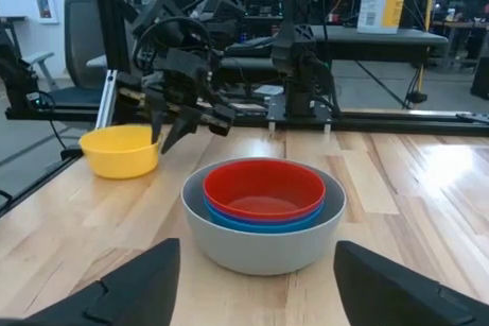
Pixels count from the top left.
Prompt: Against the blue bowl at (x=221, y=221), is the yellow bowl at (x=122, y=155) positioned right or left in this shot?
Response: left

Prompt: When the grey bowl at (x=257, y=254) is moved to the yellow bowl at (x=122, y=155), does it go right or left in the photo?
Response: left

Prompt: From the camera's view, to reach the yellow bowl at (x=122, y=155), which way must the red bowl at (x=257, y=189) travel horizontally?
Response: left

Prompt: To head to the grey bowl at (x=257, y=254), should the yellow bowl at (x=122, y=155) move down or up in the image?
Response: down

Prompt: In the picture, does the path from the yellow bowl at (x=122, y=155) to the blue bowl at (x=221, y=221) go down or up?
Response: down

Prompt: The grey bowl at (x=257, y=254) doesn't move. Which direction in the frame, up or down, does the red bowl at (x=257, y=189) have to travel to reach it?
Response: down

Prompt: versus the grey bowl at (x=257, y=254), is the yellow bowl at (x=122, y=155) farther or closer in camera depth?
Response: farther

